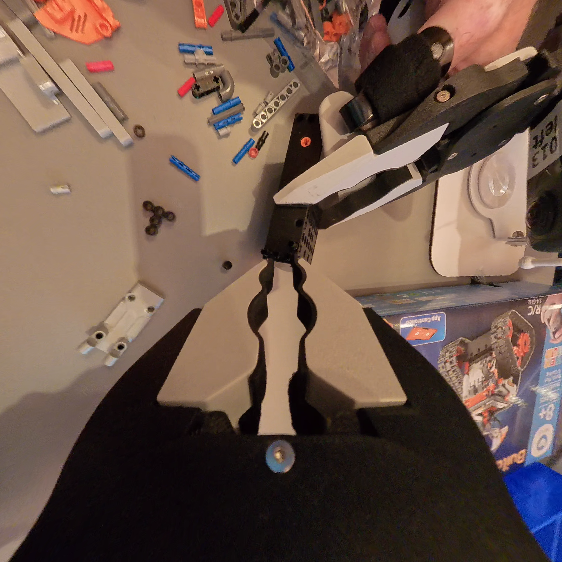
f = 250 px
From the lens, the black three-armed connector at (x=157, y=216) is about 7.5 inches away.
From the lens, pixel (x=102, y=383) is about 7.8 inches away.
From the lens, the grey holed beam at (x=275, y=104) is about 8.3 inches away.
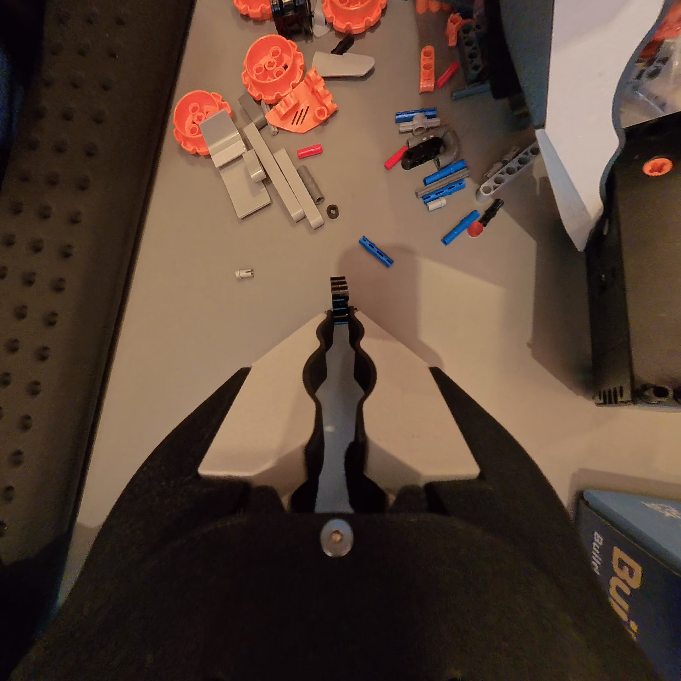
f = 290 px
From the lens, pixel (x=450, y=15) is about 6.6 inches away.
From the lens, the dark perforated mat at (x=55, y=221) is about 7.1 inches away.
From the lens, the small black toothed gear at (x=339, y=291) is about 5.4 inches away.
